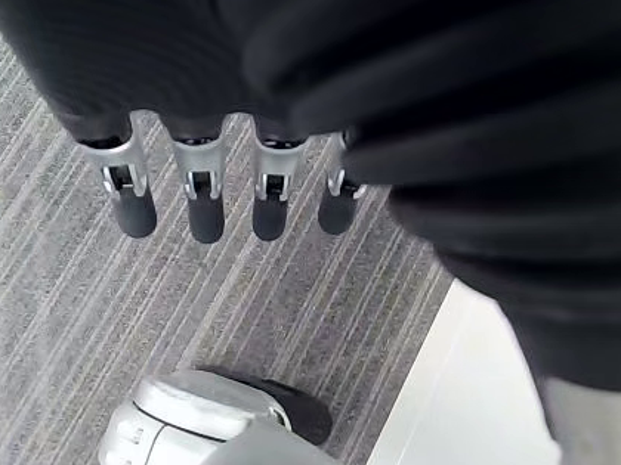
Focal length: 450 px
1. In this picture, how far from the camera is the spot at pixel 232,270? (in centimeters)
~55.8 cm
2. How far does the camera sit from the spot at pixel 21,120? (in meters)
~0.550 m
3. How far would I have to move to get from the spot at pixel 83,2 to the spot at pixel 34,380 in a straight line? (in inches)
~22.9 in
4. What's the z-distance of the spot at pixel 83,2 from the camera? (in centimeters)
~6.3 cm
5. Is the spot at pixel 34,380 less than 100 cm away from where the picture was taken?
Yep
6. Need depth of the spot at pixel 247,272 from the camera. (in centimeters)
~56.0 cm
